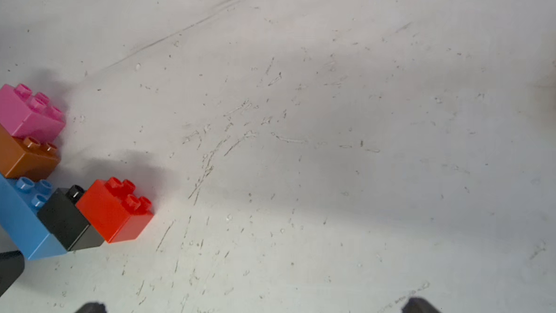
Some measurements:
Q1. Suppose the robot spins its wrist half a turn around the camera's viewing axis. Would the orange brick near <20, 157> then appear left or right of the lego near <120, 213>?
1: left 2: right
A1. 2

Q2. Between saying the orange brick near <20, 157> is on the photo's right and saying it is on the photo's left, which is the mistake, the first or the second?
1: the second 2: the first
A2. 2

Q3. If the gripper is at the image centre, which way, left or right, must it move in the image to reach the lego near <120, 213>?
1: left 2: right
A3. 1

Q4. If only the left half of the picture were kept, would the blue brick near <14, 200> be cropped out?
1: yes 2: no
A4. 2

